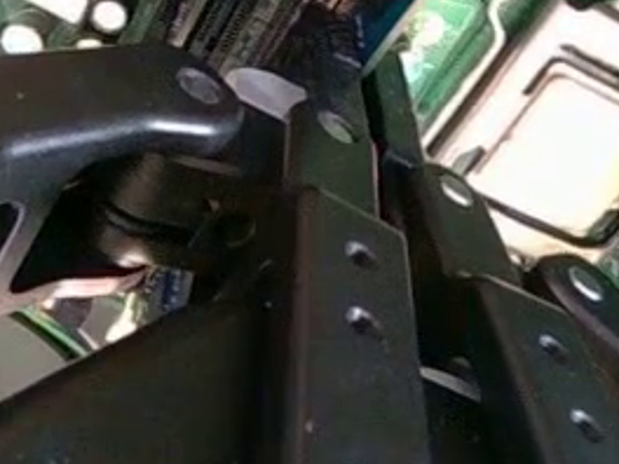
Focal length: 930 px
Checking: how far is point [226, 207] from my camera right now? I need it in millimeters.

Close to 115 millimeters.

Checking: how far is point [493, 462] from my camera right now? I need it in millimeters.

Close to 91 millimeters.

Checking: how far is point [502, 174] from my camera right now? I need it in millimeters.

Close to 193 millimeters.

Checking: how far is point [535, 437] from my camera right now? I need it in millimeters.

Close to 87 millimeters.

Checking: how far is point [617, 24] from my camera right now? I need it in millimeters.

Close to 173 millimeters.

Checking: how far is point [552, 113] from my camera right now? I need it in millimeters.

Close to 183 millimeters.

